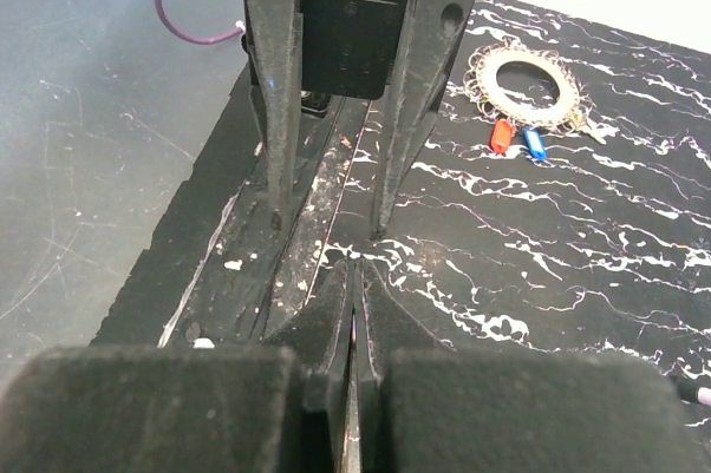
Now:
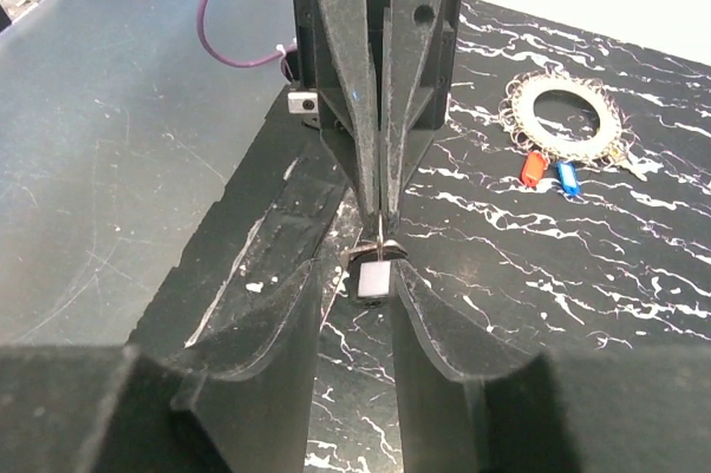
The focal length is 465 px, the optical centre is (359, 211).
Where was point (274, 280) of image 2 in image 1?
[253, 256]
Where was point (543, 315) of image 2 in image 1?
[524, 274]
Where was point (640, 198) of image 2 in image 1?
[602, 160]
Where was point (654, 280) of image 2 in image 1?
[622, 235]
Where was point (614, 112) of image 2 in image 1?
[571, 81]
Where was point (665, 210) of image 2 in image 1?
[625, 170]
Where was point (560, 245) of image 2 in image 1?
[533, 207]
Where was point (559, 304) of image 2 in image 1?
[537, 263]
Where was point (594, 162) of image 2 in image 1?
[557, 128]
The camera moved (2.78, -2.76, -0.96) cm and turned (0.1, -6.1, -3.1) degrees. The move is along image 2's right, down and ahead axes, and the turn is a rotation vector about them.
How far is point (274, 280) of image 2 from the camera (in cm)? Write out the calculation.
Match in image 1: (253, 256)
Lens distortion: small
With the camera's turn undone = (253, 256) rotated by (-0.1, 6.1, 3.1) degrees = (302, 252)
Disparity in x = 302 − 274 = 28 px
Pixels from centre = 302 − 359 = -57 px
Depth = (focal length × move right − pixels from centre × move ahead) / disparity = (465 × 2.78 − (-57) × (-0.96)) / 28 = (1292.7 − 54.72) / 28 = 1237.98 / 28 = 44.2 cm
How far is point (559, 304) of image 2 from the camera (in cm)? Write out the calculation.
Match in image 1: (537, 263)
Lens distortion: small
With the camera's turn undone = (537, 263) rotated by (-0.1, 6.1, 3.1) degrees = (593, 278)
Disparity in x = 593 − 559 = 34 px
Pixels from centre = 593 − 359 = 234 px
Depth = (focal length × move right − pixels from centre × move ahead) / disparity = (465 × 2.78 − 234 × (-0.96)) / 34 = (1292.7 − (-224.64)) / 34 = 1517.34 / 34 = 44.6 cm
